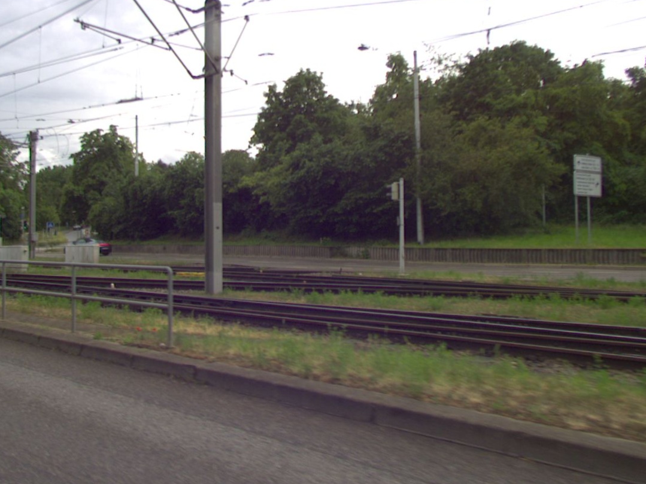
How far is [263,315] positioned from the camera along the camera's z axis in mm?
10382

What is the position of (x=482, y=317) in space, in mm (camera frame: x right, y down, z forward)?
(2836, 1310, 11185)

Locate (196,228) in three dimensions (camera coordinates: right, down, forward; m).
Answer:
(-8.98, -0.95, 41.52)

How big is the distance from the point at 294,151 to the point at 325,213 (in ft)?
20.2

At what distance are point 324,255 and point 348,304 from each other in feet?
68.3

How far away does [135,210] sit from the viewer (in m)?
44.6

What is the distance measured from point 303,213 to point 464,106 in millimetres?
15147

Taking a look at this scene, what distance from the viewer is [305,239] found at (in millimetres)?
37737

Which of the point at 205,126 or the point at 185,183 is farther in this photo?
the point at 185,183

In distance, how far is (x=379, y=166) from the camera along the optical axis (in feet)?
110

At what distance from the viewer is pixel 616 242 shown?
28029mm

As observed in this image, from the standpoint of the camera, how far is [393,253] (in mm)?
31360

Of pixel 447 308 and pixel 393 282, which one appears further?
pixel 393 282

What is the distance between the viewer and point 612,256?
25.6 metres

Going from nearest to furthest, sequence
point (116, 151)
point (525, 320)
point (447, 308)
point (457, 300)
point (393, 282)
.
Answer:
1. point (525, 320)
2. point (447, 308)
3. point (457, 300)
4. point (393, 282)
5. point (116, 151)

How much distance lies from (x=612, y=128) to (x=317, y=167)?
84.2ft

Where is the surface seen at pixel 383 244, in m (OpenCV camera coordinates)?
(3.25, 0.14, 33.54)

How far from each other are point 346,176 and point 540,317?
949 inches

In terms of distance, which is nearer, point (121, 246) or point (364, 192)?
point (364, 192)

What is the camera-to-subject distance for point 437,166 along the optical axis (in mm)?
32410

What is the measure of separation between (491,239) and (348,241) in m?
8.12

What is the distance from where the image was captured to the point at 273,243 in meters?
38.2

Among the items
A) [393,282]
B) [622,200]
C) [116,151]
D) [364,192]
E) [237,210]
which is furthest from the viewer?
[116,151]
